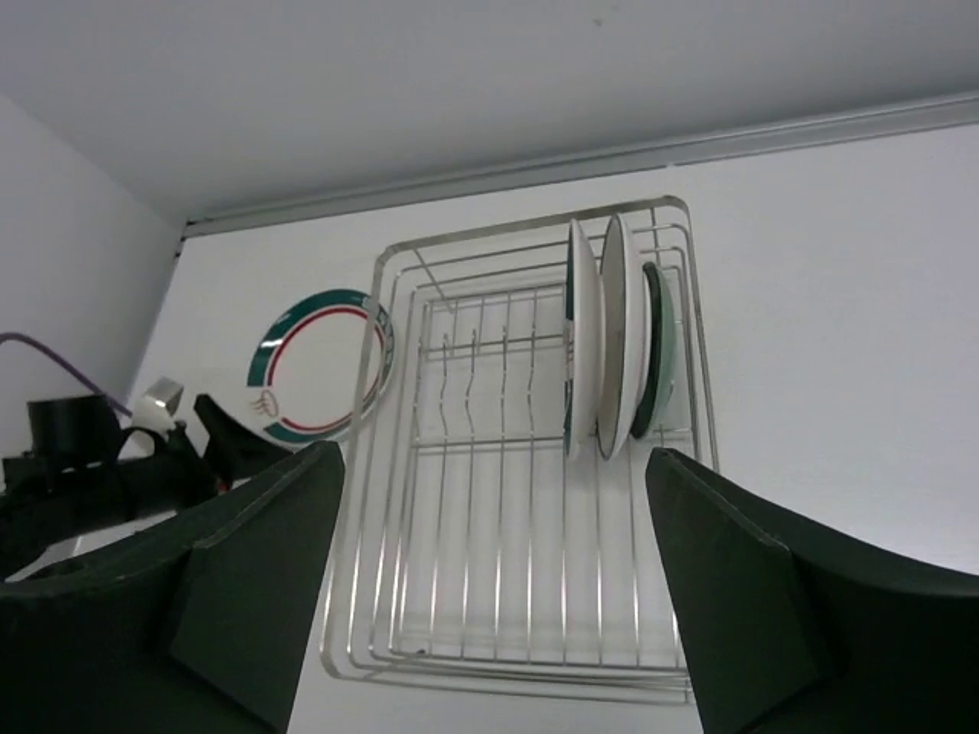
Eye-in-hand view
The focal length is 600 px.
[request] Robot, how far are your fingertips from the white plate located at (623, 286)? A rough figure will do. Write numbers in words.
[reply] thirty centimetres
